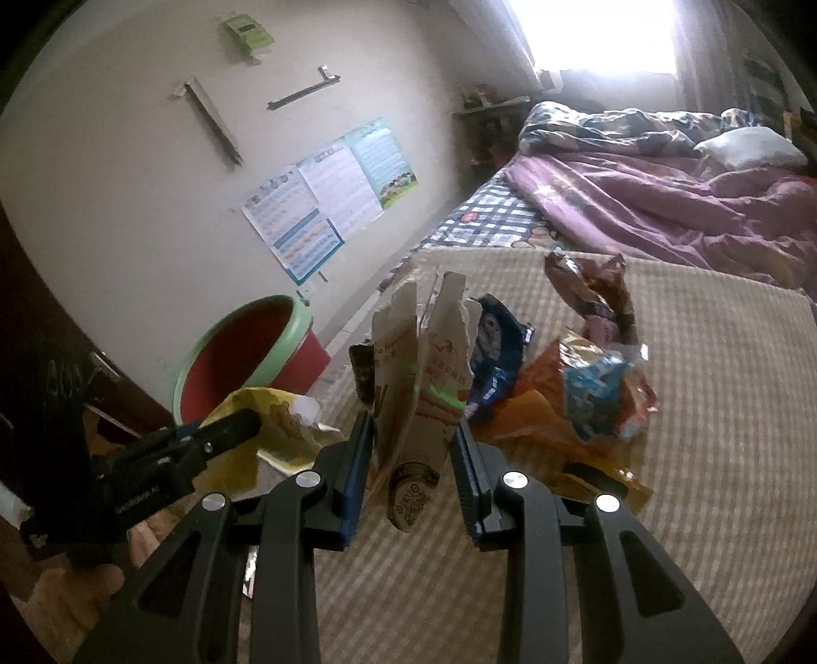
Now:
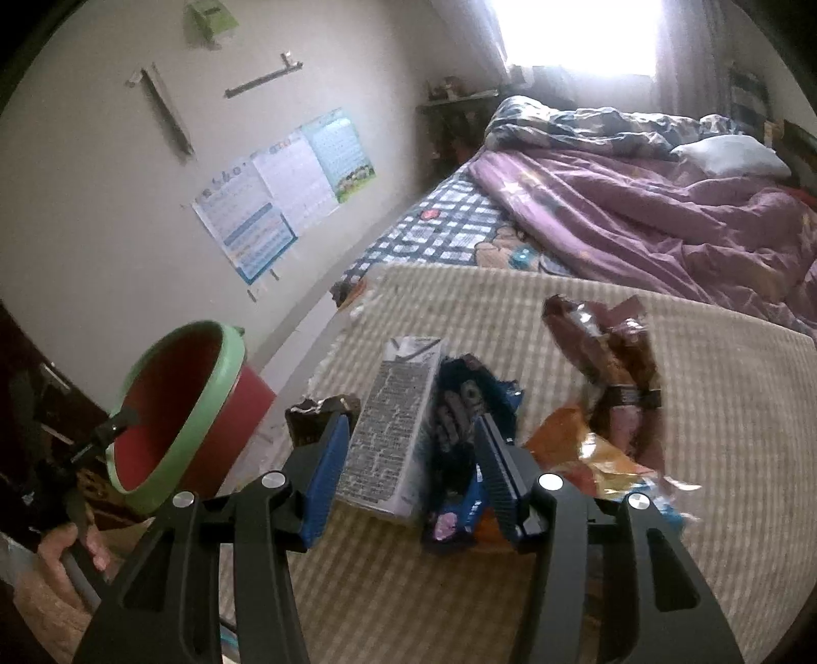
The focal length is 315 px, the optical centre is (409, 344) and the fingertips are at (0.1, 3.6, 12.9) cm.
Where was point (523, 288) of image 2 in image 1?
[538, 261]
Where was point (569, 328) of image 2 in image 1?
[560, 273]
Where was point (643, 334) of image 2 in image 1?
[618, 275]
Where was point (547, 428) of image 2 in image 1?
[547, 352]
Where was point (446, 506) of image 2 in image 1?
[472, 398]
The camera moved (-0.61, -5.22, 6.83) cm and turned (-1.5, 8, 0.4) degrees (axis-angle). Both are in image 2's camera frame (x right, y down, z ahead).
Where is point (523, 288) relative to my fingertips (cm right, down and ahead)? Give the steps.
Same point in image 1: (538, 261)
Lens distortion: too large to triangulate
Depth ~ 27.0 cm
Right of the camera ~ 10.3 cm
Down from the camera ~ -5.1 cm
From the fingertips = (right, down, depth) - fingertips = (10.3, -5.1, 27.0) - (0.1, 3.6, 12.9) = (10.2, -8.7, 14.1) cm
Would the fingertips close on that exact spot? no
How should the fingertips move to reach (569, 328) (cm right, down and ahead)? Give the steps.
Same point in image 1: (560, 273)
Lens distortion: too large to triangulate
Depth ~ 16.4 cm
Right of the camera ~ 9.2 cm
Down from the camera ~ -0.9 cm
From the fingertips = (right, down, depth) - fingertips = (9.2, -0.9, 16.4) - (0.1, 3.6, 12.9) = (9.1, -4.5, 3.5) cm
Would the fingertips close on that exact spot? no
